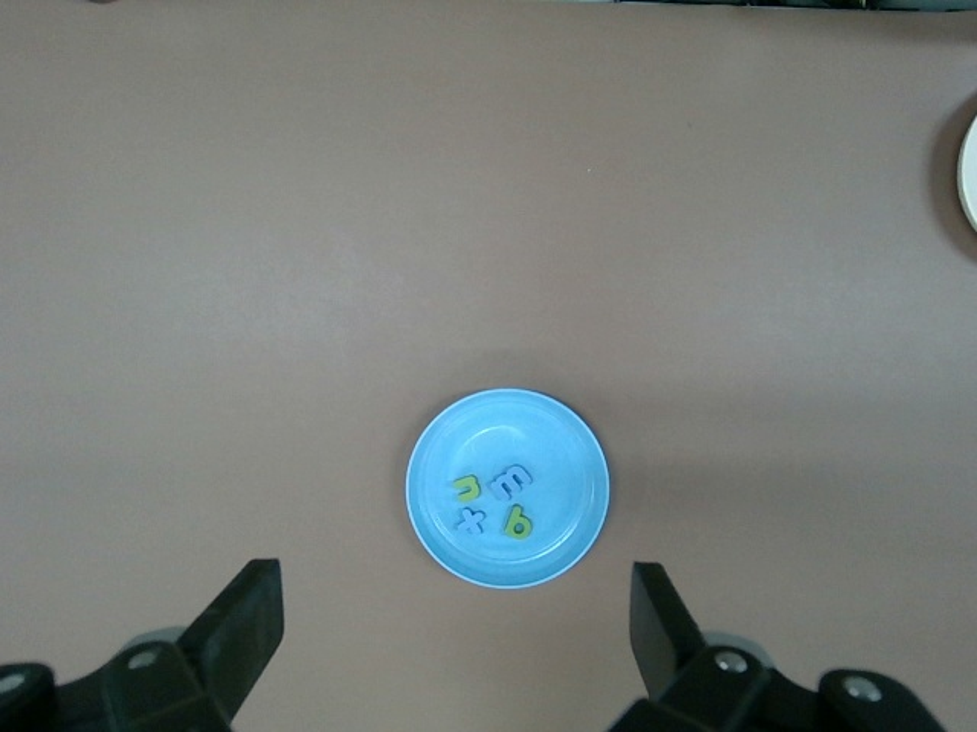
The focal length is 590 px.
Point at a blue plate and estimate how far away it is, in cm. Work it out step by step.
Pixel: (507, 471)
Endpoints: (406, 488), (608, 488)
Apparent size = 608 - 406 = 202 px
Physical size: about 19.8 cm
Depth = focal length * physical size / apparent size = 590 * 19.8 / 202 = 57.8 cm
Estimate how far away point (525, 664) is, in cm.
61.3
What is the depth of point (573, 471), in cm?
60.0
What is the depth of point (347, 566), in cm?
60.9
